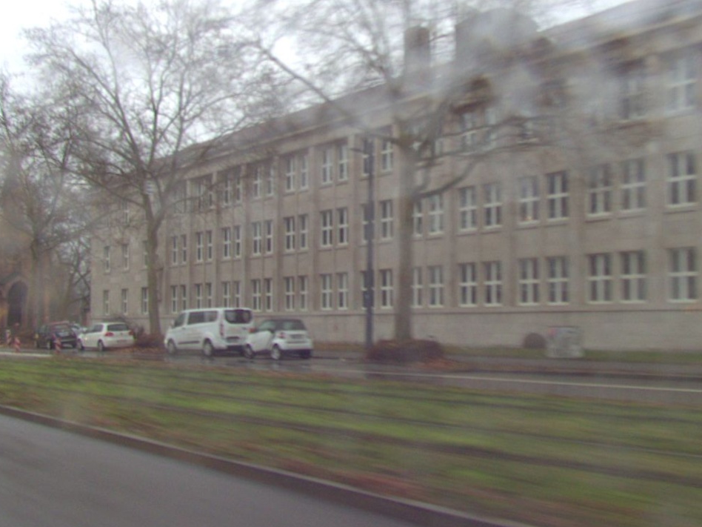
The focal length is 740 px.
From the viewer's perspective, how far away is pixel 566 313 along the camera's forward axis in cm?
3030

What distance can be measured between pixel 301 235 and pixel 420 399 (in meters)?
32.3

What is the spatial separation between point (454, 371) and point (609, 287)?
13.5 m

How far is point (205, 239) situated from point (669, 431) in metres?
44.9

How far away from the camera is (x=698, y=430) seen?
8518 mm

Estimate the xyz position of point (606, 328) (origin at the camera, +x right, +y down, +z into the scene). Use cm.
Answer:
(1005, 250, 2906)

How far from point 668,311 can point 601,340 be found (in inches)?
110

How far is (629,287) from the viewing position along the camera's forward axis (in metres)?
31.4

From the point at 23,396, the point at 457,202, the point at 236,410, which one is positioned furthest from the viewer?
the point at 457,202

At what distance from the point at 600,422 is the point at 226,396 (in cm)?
619

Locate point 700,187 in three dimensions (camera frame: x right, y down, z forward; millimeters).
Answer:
(14542, -3064, 31076)

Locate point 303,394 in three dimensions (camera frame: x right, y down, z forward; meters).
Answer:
(-0.82, 2.21, 12.72)

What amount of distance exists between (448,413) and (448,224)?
84.2 ft

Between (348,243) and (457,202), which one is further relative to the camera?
(348,243)

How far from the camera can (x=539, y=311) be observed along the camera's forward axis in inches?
1228

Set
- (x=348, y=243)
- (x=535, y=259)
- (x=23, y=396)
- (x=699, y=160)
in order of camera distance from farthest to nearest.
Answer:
(x=348, y=243) > (x=535, y=259) > (x=699, y=160) > (x=23, y=396)

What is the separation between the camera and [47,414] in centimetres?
996

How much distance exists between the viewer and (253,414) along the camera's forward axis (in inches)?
384

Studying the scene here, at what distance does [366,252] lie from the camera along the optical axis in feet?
130

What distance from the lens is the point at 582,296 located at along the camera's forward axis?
1187 inches

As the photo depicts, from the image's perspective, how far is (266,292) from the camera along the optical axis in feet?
150

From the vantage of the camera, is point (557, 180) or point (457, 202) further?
point (457, 202)

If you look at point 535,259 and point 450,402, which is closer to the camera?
point 450,402
